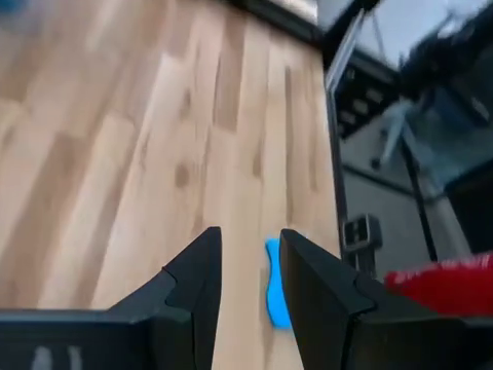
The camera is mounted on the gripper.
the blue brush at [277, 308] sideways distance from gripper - 1.9 in right
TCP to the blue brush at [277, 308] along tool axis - 8.5 in
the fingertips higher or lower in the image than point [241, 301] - higher
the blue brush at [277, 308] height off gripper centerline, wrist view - 8.1 in down
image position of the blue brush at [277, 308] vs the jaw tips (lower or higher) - lower
